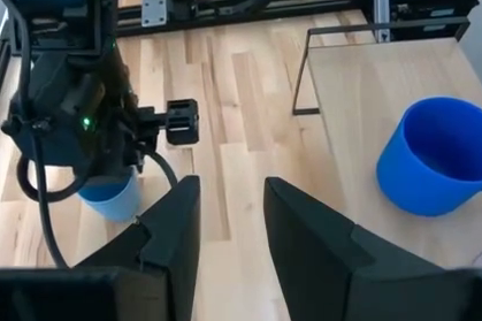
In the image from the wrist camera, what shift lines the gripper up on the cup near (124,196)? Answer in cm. left 10.8 cm, then down 19.4 cm
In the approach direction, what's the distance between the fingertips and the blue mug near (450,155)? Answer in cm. ~24.0 cm
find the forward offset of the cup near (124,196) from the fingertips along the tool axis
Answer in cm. ~32.9 cm
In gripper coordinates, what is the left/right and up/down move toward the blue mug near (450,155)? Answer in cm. right 23.9 cm, then down 9.6 cm
